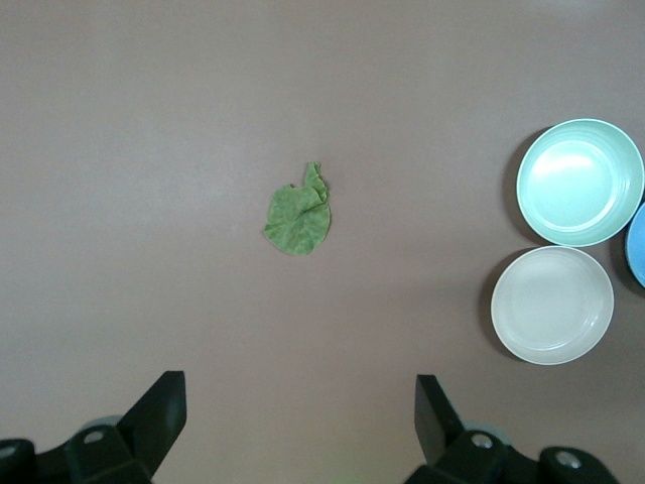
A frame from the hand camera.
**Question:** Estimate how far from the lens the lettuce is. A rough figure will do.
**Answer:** It's roughly 25 inches from the lens.

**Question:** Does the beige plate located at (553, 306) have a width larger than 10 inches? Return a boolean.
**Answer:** False

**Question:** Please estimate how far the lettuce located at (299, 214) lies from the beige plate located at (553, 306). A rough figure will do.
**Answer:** It comes to 18 inches.

